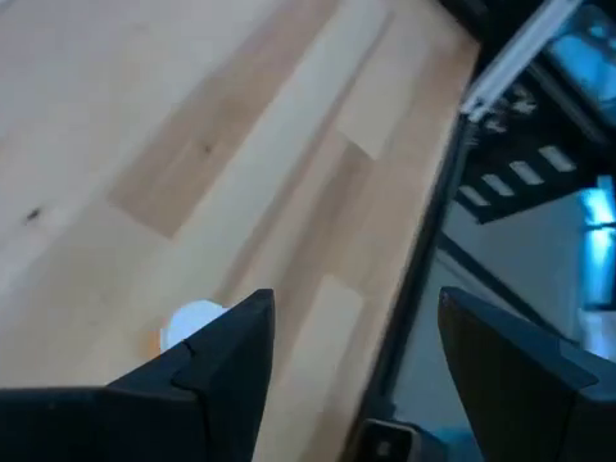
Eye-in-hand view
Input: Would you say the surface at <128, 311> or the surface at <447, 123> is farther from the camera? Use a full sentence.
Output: Checking the surface at <128, 311> against the surface at <447, 123>, the farther from the camera turns out to be the surface at <447, 123>.
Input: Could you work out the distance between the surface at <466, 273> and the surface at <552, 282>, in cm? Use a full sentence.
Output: The estimated distance from the surface at <552, 282> to the surface at <466, 273> is 52.6 cm.
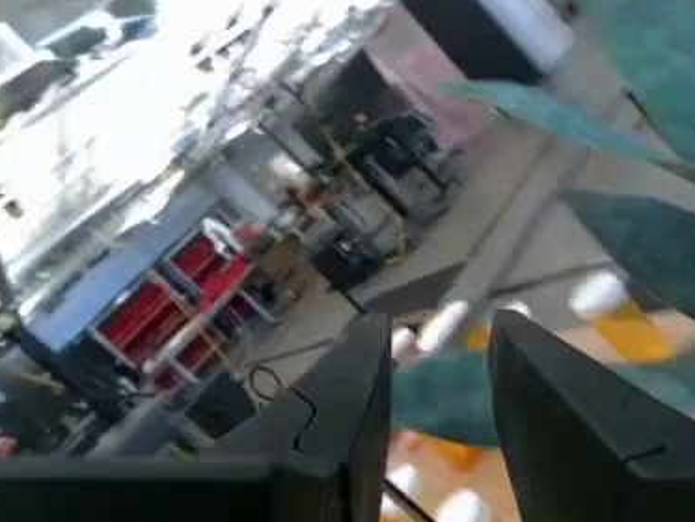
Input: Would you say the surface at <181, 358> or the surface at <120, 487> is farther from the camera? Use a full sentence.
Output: Checking the surface at <181, 358> against the surface at <120, 487>, the farther from the camera turns out to be the surface at <181, 358>.
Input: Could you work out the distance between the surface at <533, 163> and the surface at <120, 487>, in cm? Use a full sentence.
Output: The estimated distance from the surface at <120, 487> to the surface at <533, 163> is 383.2 cm.
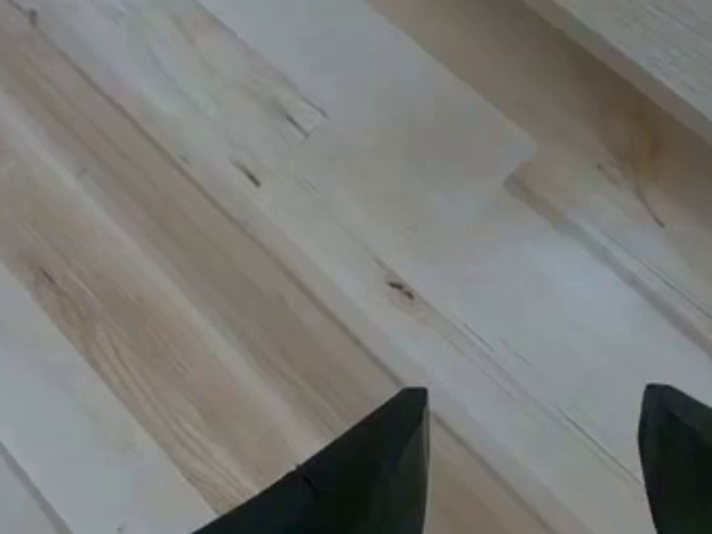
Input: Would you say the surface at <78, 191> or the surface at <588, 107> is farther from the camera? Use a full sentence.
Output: Checking the surface at <78, 191> against the surface at <588, 107>, the farther from the camera turns out to be the surface at <78, 191>.
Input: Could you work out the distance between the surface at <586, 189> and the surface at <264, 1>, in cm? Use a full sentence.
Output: The estimated distance from the surface at <264, 1> to the surface at <586, 189> is 15.3 cm.
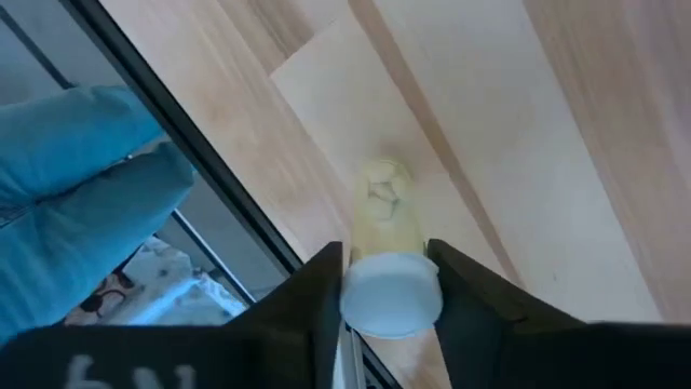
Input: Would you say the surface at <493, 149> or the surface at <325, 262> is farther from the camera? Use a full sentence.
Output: Checking the surface at <493, 149> against the surface at <325, 262>, the farther from the camera turns out to be the surface at <493, 149>.
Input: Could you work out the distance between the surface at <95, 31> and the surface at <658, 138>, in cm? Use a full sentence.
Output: The estimated distance from the surface at <658, 138> to the surface at <95, 31> is 22.1 cm.
